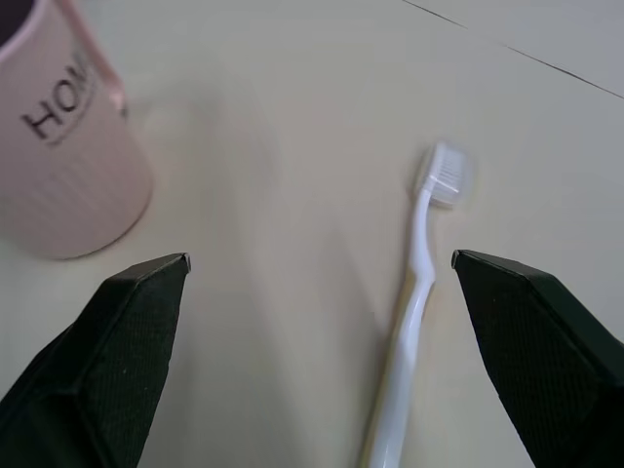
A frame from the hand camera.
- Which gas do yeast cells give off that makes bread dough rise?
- Carbon dioxide
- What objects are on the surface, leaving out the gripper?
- A toothbrush and a pink mug
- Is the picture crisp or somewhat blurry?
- Somewhat blurry, with soft focus
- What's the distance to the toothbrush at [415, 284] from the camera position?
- 15.7 cm
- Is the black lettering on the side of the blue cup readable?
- The cup is pink rather than blue, and the letters "HOM" can be read on it.
